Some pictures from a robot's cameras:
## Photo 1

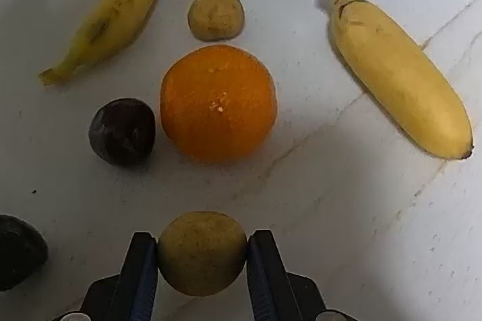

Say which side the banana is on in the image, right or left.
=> Right
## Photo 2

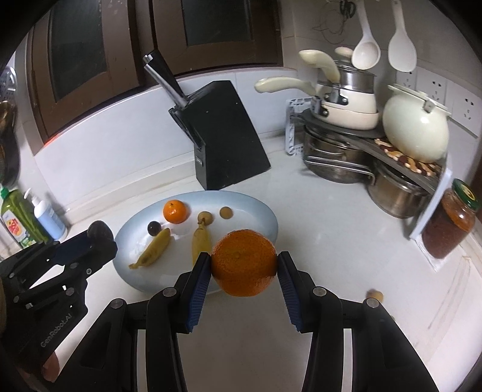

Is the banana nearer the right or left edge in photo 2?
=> Left
